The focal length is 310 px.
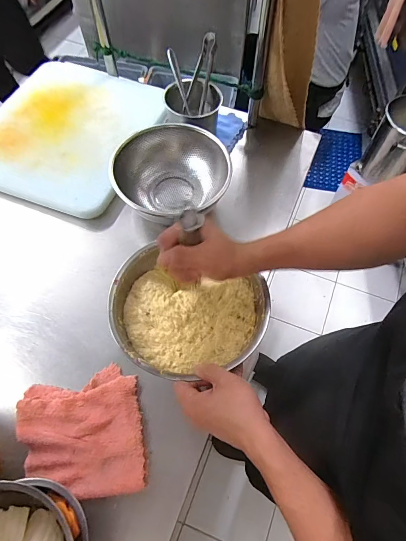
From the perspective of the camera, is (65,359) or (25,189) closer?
(65,359)

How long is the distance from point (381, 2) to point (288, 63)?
86.97 inches

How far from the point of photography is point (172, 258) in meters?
0.357

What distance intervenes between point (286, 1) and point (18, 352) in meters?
0.757

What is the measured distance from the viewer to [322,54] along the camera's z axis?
4.469ft

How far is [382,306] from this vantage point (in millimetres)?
1329

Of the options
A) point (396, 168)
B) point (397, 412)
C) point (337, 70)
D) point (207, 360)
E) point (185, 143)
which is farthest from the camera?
point (337, 70)

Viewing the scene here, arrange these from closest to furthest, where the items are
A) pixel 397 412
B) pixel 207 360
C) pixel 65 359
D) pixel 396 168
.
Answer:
pixel 397 412 → pixel 207 360 → pixel 65 359 → pixel 396 168

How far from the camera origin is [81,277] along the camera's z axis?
0.587 meters

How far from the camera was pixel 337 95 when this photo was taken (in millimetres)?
1521

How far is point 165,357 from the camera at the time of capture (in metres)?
0.416

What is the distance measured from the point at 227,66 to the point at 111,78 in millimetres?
772

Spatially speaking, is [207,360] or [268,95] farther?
[268,95]

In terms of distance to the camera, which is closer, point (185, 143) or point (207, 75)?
point (185, 143)

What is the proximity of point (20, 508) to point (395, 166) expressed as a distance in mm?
1489

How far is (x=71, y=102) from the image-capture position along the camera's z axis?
767 millimetres

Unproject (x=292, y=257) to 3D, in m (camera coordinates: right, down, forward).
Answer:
(0.113, -0.012, 0.392)

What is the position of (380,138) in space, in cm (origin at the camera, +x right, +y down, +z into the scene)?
(71.2, -51.2, 131.4)

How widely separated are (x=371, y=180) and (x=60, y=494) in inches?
60.06

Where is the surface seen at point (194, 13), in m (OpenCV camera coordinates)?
(-0.028, -0.905, 1.268)

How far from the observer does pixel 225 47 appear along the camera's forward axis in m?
1.350

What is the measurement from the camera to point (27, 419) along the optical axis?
44.2cm

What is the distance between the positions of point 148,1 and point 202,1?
192mm
